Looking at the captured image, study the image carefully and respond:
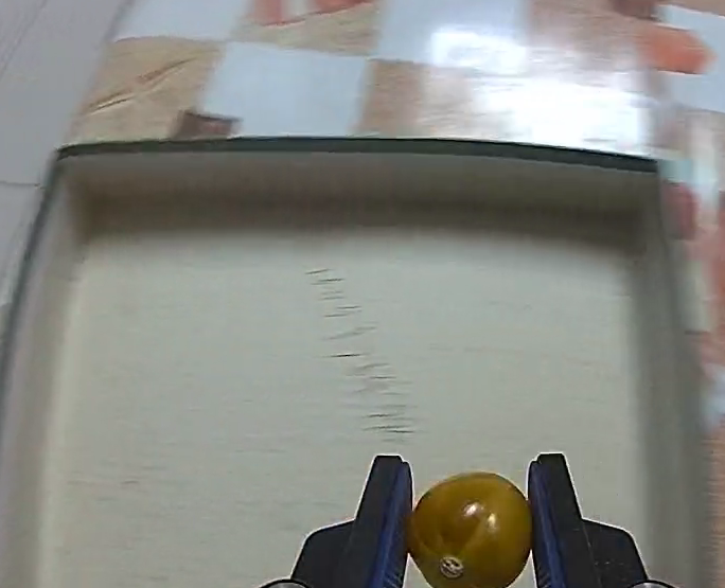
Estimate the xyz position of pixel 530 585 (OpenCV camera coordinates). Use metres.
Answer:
(0.048, 0.087, 0.177)

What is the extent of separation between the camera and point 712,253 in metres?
0.22

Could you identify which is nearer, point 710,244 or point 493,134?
point 710,244

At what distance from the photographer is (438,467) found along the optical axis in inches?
7.57

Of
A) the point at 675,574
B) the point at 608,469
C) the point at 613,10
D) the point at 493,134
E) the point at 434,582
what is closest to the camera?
the point at 434,582

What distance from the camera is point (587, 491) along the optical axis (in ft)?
0.61

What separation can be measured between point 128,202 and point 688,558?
0.23 metres

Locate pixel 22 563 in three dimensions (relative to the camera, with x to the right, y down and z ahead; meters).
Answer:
(-0.110, 0.082, 0.174)

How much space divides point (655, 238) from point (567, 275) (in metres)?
0.04

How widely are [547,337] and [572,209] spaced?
4.9 cm

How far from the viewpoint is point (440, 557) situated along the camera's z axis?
0.10m

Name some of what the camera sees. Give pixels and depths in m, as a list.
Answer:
- yellow cherry tomato [471,534]: 0.101 m
- white tray [126,389]: 0.210 m

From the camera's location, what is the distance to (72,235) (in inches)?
8.39

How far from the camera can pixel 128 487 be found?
7.76 inches

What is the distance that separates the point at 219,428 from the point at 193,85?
0.14 m

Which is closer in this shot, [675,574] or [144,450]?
[675,574]

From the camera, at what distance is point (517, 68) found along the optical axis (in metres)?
0.26

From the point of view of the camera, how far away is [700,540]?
0.16 m
